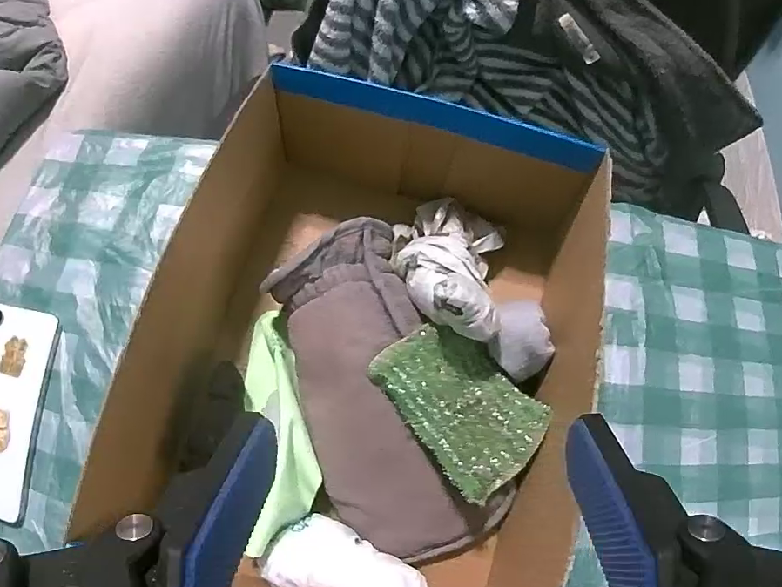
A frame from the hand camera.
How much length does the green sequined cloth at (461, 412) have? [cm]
10.5 cm.

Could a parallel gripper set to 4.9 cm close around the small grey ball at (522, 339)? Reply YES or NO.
YES.

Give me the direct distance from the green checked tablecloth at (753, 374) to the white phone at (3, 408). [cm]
59.2 cm.

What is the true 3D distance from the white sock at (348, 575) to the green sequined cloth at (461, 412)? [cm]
11.1 cm.

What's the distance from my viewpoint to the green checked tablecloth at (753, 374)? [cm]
38.3 cm.

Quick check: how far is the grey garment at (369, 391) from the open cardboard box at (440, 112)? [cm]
17.1 cm.

